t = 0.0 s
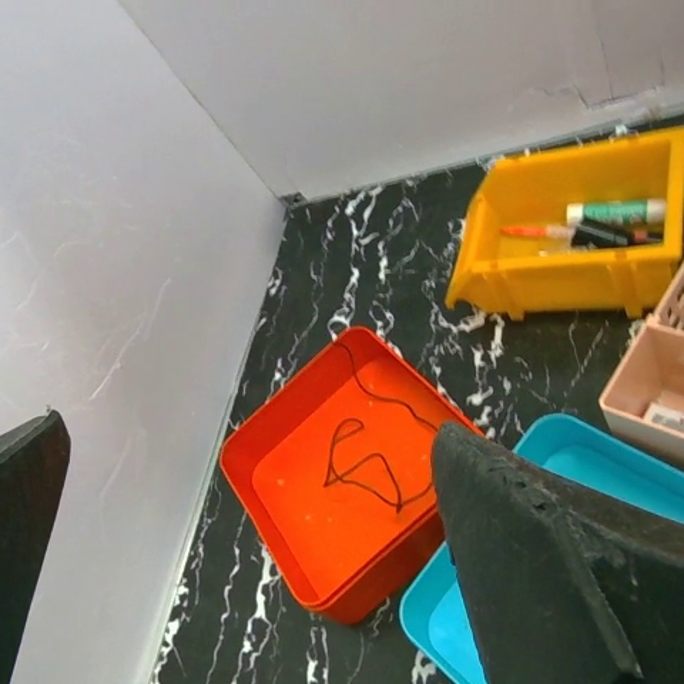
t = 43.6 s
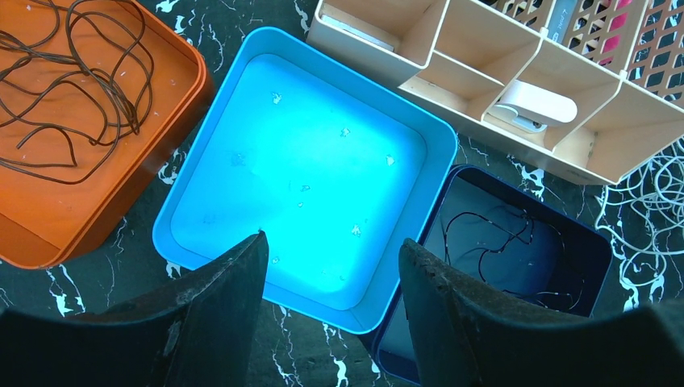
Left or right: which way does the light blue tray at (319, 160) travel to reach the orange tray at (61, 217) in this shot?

left

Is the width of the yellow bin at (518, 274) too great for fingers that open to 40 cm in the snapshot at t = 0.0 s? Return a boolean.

false

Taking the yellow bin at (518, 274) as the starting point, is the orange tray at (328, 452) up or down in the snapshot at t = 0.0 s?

down

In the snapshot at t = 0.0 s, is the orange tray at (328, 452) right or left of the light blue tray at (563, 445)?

left

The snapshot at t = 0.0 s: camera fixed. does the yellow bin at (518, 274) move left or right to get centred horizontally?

left

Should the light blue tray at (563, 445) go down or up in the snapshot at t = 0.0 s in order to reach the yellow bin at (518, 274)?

up

